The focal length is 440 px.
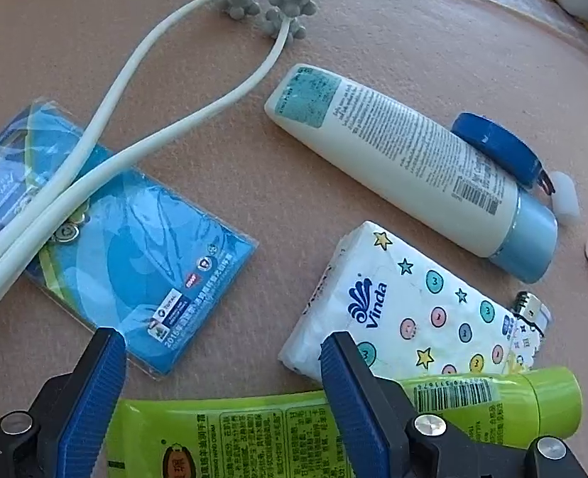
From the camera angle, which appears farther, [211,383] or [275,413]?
[211,383]

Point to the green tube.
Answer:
(335, 449)

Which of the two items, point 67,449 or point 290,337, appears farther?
point 290,337

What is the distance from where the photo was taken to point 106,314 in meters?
0.13

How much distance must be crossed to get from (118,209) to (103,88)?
2.50 inches

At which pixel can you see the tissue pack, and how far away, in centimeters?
(406, 314), 13.9 centimeters

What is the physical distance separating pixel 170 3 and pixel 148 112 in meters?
0.08

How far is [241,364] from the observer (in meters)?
0.14

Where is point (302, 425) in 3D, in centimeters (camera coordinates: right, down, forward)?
(0.4, 5.3, 11.7)

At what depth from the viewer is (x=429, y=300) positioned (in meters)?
0.14

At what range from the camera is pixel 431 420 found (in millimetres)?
83

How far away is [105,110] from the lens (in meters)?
0.15

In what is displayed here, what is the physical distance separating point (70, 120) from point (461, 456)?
16.8cm

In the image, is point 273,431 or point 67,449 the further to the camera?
point 273,431

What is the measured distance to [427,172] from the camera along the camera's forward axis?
17.0 centimetres

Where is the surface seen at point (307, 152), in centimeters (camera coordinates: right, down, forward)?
(0.6, -3.7, 18.6)

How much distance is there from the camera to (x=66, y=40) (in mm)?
173

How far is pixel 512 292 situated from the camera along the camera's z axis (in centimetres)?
19.4

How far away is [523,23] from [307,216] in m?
0.31
